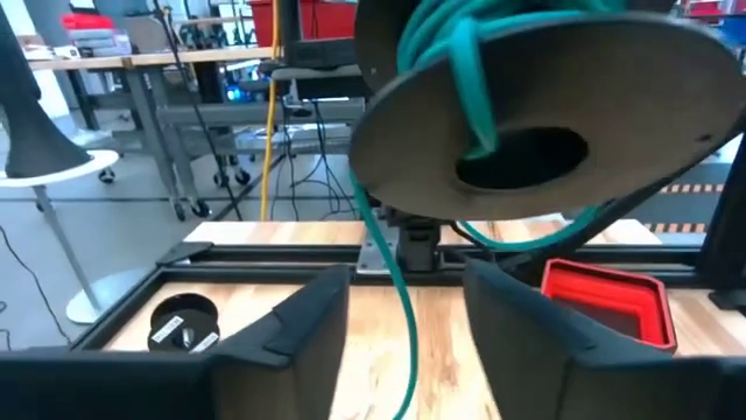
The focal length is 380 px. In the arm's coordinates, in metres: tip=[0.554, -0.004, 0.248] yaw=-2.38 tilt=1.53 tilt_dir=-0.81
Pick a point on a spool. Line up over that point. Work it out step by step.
Spool: at (548, 111)
Going straight down, the gripper lands at: (410, 279)
Error right in the picture ≈ 0.021 m
Error up in the picture ≈ -0.035 m (measured parallel to the ground, though from here the point appears above the landing spot)
Picture right, in the arm's axes = (cos(yaw), sin(yaw)) = (cos(-2.38), sin(-2.38)) = (-0.724, -0.690)
Picture up, in the arm's axes = (-sin(yaw), cos(yaw)) = (0.690, -0.724)
Move = error right * picture right + error up * picture up = 0.021 * (-0.724, -0.690) + (-0.035) * (0.690, -0.724) = (-0.039, 0.011) m
New position = tip + move = (0.554, -0.004) + (-0.039, 0.011) = (0.515, 0.007) m
Distance to move = sqrt((-0.039)^2 + 0.011^2) = 0.041 m
Lined up to begin with (within 0.02 m)? 0.041 >= 0.02, so no
